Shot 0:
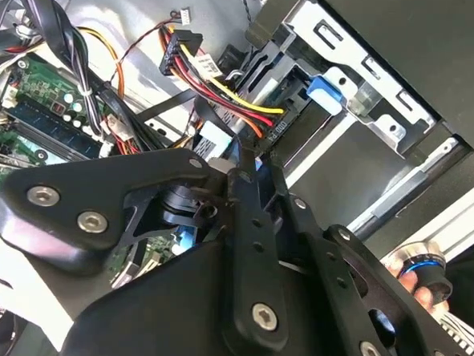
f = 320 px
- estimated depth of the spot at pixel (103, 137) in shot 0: 24 centimetres
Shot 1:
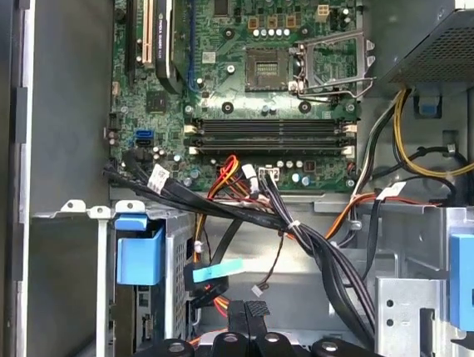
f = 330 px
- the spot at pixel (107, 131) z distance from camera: 32 centimetres
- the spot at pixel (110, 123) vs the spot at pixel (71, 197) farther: the spot at pixel (110, 123)
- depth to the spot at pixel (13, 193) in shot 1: 18 centimetres
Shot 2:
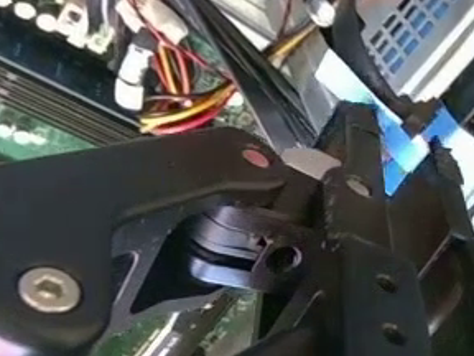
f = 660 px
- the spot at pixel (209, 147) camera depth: 11 centimetres
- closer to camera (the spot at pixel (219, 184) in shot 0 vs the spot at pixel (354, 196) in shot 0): the spot at pixel (219, 184) in shot 0
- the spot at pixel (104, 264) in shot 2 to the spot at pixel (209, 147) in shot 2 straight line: 4 centimetres
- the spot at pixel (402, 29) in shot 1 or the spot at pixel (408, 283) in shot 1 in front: the spot at pixel (408, 283) in shot 1
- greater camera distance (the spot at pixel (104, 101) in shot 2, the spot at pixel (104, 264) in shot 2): the spot at pixel (104, 101) in shot 2
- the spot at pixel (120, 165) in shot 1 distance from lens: 33 centimetres
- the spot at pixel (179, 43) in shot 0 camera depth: 15 centimetres
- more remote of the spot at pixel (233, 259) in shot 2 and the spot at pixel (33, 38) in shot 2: the spot at pixel (33, 38) in shot 2
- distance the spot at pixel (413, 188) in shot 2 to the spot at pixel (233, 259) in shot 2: 5 centimetres
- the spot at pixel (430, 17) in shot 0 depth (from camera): 11 centimetres
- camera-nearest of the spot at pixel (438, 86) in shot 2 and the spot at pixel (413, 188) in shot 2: the spot at pixel (413, 188) in shot 2
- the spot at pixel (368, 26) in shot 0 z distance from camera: 11 centimetres
